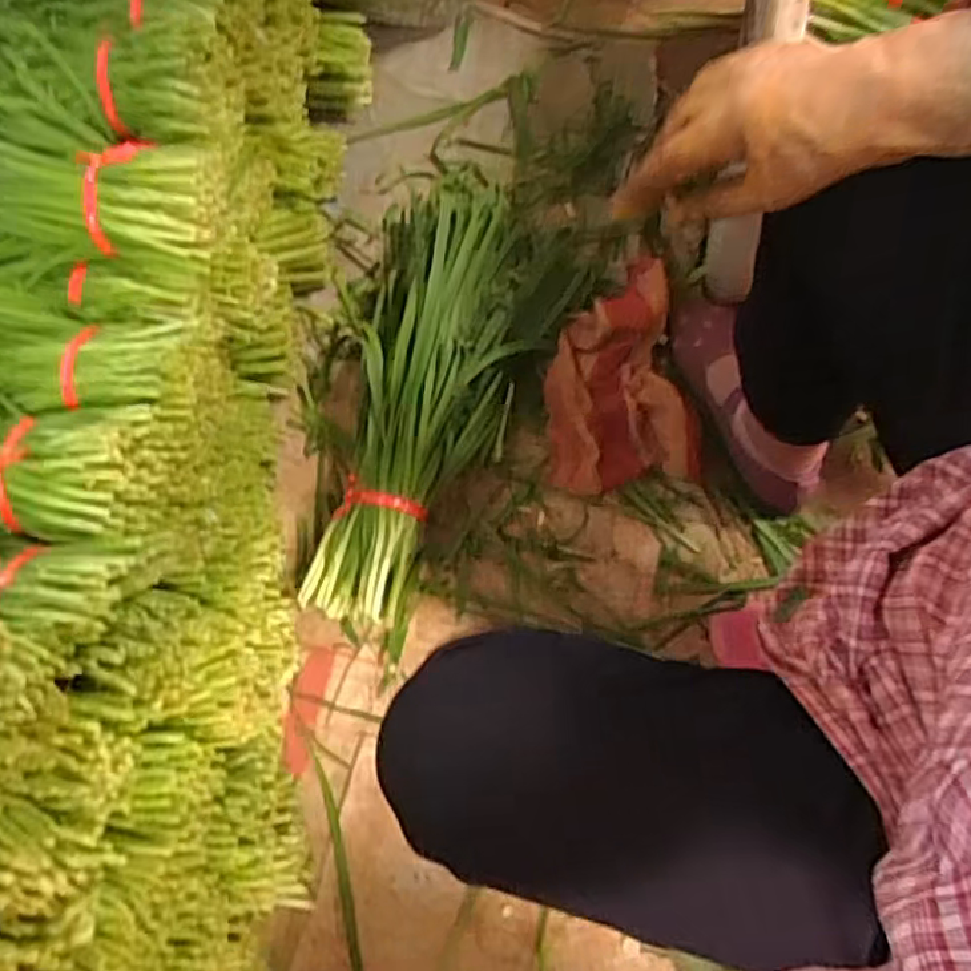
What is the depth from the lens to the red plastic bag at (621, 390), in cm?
86.3
